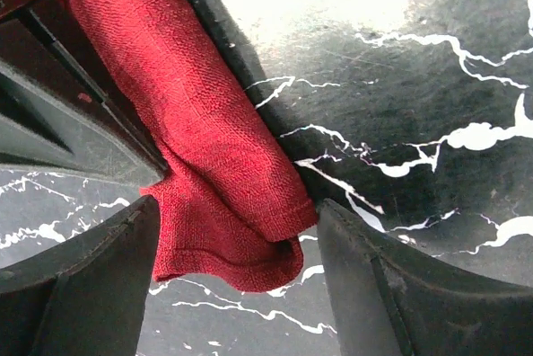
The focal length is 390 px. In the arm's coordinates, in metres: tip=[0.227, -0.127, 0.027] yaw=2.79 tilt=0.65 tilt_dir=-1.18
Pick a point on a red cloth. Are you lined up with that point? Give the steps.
Red cloth: at (238, 211)
Going straight down, the gripper lands at: (237, 203)
Offset right in the image ≈ 0.003 m
Offset up in the image ≈ -0.001 m
Image right, in the arm's axes = (cos(yaw), sin(yaw)) = (cos(2.79), sin(2.79)) = (-0.939, 0.344)
Image up, in the arm's axes = (-sin(yaw), cos(yaw)) = (-0.344, -0.939)
Move = offset right × image right + offset up × image up = 0.003 × (-0.939, 0.344) + (-0.001) × (-0.344, -0.939) = (-0.002, 0.002) m
Target = tip + move = (0.227, -0.127) + (-0.002, 0.002) = (0.225, -0.125) m
Distance to move = √((-0.002)² + 0.002²) = 0.003 m
Lined up (within 0.02 m)? 0.003 < 0.02, so yes
